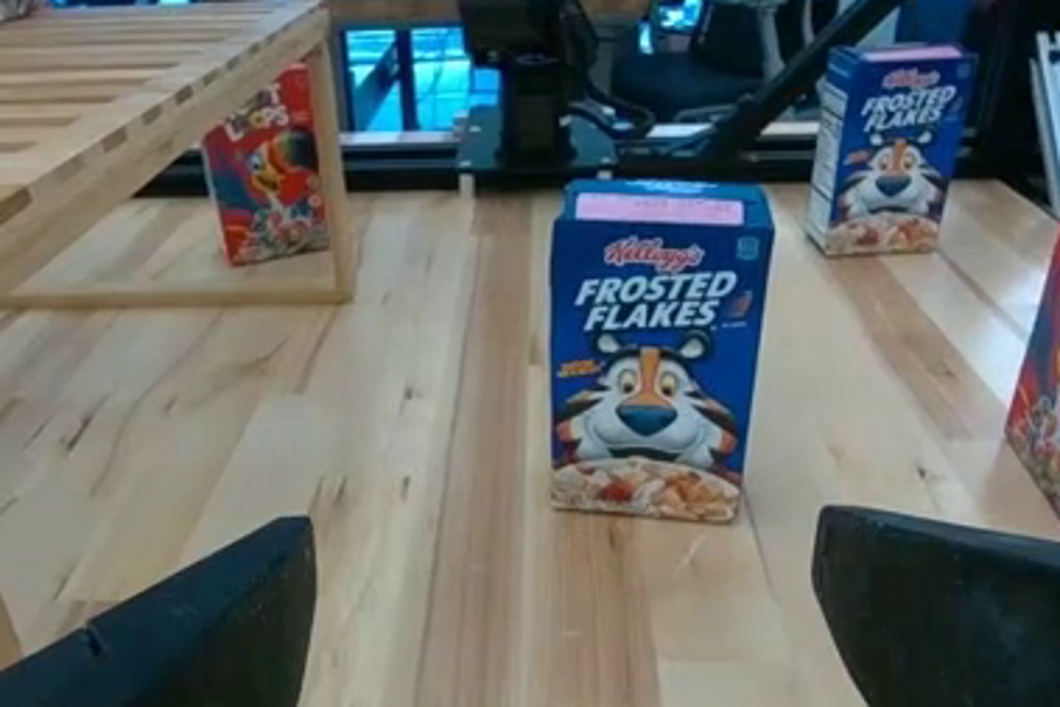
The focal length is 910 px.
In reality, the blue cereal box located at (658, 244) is 7 cm wide.
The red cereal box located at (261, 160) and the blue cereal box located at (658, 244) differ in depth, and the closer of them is the blue cereal box.
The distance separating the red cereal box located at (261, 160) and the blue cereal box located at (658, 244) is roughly 37 cm.
